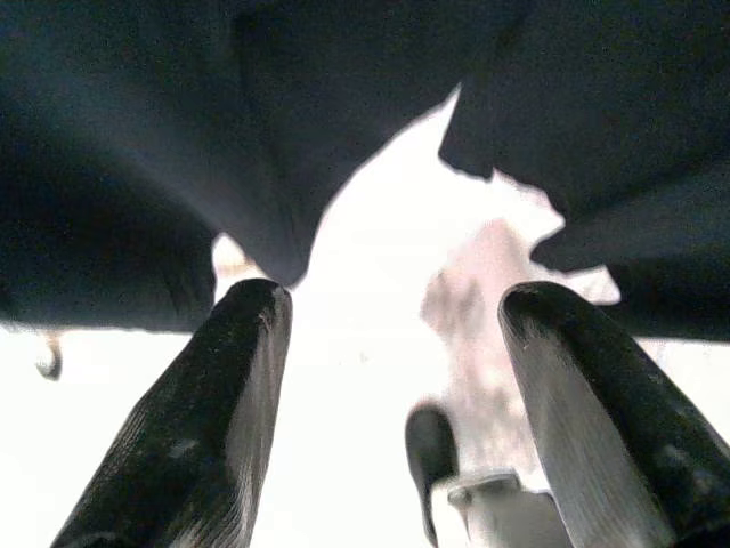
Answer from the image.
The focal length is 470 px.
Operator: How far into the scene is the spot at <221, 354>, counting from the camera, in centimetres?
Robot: 6.6 centimetres.
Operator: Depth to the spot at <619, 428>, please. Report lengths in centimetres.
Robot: 5.9 centimetres.
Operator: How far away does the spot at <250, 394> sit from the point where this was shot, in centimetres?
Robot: 6.4 centimetres.
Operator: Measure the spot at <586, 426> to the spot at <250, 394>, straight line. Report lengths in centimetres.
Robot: 4.7 centimetres.
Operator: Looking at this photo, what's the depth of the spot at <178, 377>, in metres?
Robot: 0.062 metres.
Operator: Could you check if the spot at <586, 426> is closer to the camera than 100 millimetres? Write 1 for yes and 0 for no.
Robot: 1
